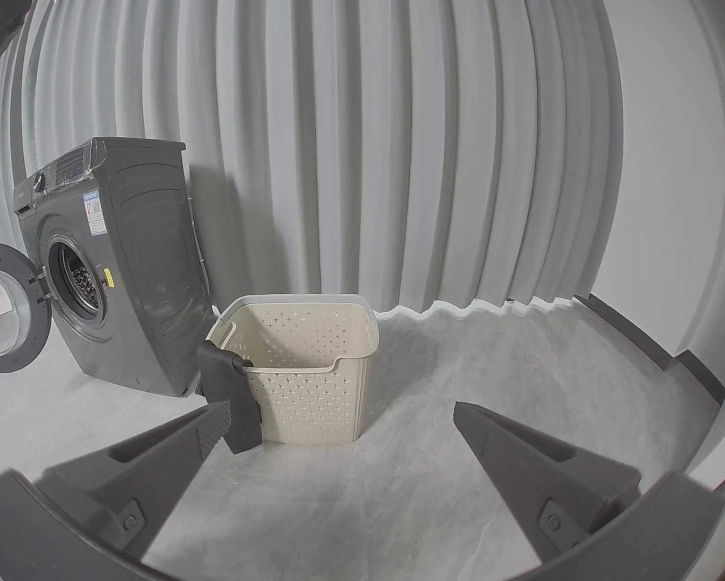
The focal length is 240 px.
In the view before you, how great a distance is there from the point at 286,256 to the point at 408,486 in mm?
981

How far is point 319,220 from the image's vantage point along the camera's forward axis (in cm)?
101.9

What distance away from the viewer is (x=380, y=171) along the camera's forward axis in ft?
3.025

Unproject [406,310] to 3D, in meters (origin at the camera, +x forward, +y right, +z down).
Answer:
(1.251, 0.231, 0.102)

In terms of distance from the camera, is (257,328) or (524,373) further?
(524,373)

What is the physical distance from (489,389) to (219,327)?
90.1cm

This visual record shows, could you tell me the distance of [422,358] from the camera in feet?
3.136

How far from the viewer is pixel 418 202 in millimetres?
1008

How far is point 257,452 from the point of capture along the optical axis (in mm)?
560

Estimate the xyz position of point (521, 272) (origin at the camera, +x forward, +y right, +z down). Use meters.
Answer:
(1.220, 0.886, -0.095)

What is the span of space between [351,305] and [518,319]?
3.439 ft

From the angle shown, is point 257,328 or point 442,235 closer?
point 257,328

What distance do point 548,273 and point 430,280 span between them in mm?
769

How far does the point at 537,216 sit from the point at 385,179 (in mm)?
819

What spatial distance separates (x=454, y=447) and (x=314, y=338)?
1.736 feet

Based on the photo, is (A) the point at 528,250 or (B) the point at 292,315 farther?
(A) the point at 528,250

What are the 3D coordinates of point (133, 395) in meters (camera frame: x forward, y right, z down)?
(0.624, -0.847, 0.411)

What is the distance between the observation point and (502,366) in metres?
0.904

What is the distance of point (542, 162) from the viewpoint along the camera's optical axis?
0.939 m

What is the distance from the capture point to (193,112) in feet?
2.266

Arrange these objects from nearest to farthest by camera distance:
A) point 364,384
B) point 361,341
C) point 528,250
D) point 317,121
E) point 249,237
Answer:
point 364,384
point 361,341
point 317,121
point 249,237
point 528,250

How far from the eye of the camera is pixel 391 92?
0.760 metres

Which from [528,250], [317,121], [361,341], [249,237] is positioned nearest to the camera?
[361,341]
